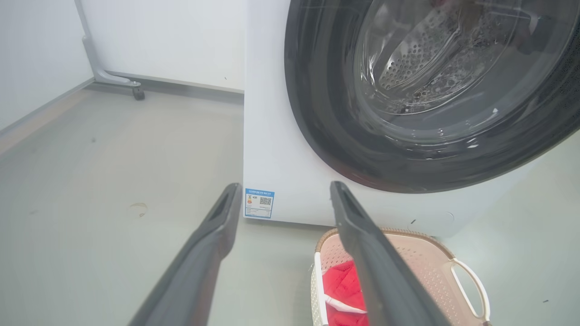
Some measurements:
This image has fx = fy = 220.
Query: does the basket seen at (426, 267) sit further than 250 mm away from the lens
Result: yes
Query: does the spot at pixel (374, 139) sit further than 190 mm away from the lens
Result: yes
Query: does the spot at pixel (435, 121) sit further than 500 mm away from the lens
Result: no
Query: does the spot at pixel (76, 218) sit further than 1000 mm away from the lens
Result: no
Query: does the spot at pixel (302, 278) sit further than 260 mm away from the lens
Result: yes
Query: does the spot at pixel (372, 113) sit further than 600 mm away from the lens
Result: no
